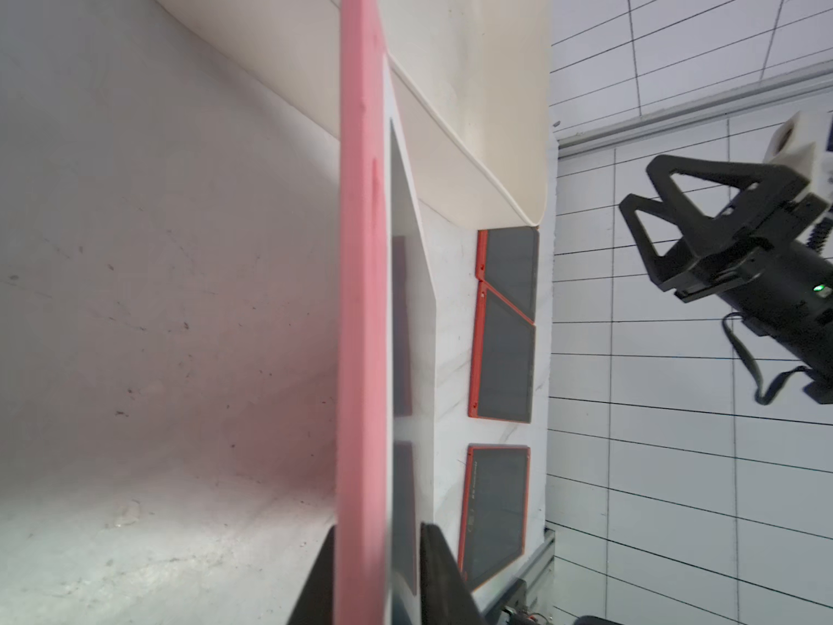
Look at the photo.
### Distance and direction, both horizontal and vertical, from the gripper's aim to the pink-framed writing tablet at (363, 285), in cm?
left: 0.2 centimetres, up: 6.7 centimetres

